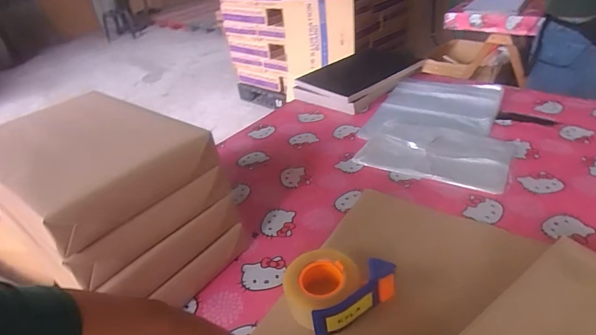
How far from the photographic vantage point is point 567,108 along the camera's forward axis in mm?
1057

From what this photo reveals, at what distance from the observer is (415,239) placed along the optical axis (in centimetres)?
65.7

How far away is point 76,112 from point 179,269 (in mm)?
433

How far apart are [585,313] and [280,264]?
1.514ft

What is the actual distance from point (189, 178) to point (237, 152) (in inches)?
18.34

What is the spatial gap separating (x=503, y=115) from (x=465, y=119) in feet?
0.362

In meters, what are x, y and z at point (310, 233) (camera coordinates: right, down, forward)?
(0.027, 0.133, 0.753)

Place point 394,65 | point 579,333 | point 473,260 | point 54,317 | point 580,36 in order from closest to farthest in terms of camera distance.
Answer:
point 54,317
point 579,333
point 473,260
point 394,65
point 580,36

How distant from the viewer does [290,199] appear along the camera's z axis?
86.0 centimetres

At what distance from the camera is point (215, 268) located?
683mm

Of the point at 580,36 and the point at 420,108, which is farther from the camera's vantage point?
the point at 580,36

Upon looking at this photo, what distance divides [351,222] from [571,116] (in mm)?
744

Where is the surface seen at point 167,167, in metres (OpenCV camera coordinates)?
(-0.187, 0.000, 0.542)

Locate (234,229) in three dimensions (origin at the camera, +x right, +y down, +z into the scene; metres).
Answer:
(-0.119, 0.118, 0.704)

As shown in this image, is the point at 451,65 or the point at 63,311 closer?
the point at 63,311

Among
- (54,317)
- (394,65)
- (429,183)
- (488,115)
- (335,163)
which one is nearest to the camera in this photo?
(54,317)

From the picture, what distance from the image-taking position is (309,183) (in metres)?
0.901

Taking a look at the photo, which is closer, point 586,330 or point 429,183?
point 586,330

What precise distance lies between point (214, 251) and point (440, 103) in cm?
83.8

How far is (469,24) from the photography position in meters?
2.194

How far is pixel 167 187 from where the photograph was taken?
1.838ft

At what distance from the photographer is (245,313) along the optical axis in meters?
0.615

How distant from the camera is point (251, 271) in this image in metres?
0.694
